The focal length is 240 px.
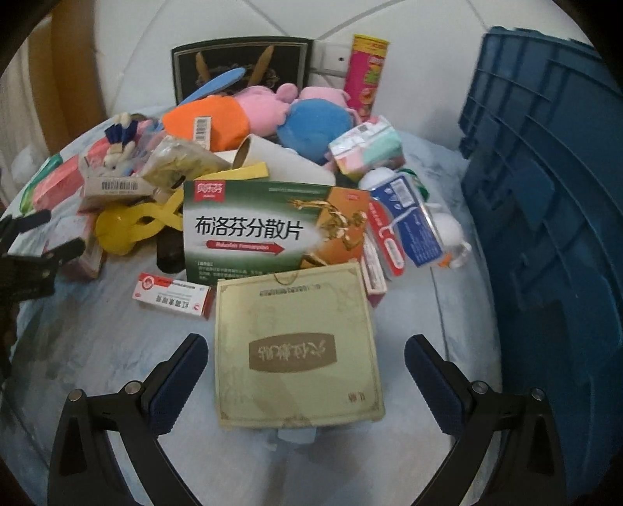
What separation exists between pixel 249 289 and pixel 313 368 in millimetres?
66

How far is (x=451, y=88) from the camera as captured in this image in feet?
1.173

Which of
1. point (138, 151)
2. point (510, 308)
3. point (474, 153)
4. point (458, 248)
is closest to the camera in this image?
point (510, 308)

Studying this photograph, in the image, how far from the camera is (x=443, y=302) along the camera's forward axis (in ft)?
0.683

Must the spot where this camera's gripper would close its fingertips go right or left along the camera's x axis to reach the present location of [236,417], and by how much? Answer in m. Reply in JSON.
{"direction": "left", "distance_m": 0.042}

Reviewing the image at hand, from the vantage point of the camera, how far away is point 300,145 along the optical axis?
0.819 feet

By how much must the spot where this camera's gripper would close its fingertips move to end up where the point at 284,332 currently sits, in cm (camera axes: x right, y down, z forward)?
(-1.5, 0.4, 1.1)

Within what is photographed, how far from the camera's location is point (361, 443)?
13.7 centimetres

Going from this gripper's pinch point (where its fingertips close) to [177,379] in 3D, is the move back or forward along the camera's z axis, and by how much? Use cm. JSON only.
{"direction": "back", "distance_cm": 5.2}

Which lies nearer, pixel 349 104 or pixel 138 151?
pixel 138 151

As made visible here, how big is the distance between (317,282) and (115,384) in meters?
0.189

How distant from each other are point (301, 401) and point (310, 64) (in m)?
0.489

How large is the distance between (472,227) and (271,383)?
12.63 inches

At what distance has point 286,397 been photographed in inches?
4.81

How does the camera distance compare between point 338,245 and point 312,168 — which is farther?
point 312,168

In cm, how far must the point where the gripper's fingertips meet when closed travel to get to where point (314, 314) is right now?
1.7

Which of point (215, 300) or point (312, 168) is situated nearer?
point (215, 300)

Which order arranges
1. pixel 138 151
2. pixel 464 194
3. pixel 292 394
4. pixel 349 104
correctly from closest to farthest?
pixel 292 394, pixel 138 151, pixel 464 194, pixel 349 104

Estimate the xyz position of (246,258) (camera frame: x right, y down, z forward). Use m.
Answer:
(-0.045, -0.006, 0.179)

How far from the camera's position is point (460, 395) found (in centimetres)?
6.2

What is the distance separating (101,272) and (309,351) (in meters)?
0.234

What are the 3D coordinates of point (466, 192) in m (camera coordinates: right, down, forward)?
(0.254, -0.117, 0.308)

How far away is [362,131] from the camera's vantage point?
0.721 feet

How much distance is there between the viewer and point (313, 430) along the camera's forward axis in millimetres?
127

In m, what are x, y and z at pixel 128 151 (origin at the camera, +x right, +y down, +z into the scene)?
(-0.260, -0.168, 0.249)

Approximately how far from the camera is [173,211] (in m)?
0.185

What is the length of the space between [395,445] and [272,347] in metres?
0.124
